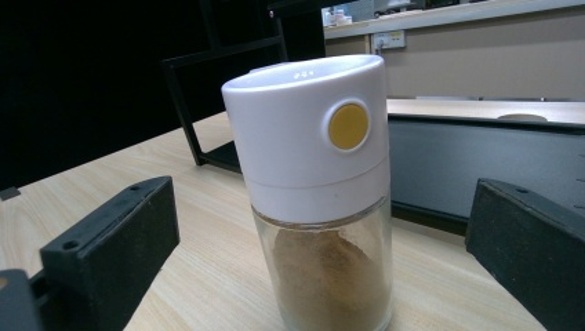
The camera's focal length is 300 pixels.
> Check which of the spot at pixel (537,301) and the spot at pixel (266,210) is farther from the camera.
The spot at pixel (266,210) sits farther back.
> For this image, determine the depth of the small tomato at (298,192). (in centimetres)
I can't spot any small tomato.
> Range to the spot at pixel (480,276) (centimetres)?
Somewhere near 18.4 centimetres.
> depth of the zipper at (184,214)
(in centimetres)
I can't see the zipper here.
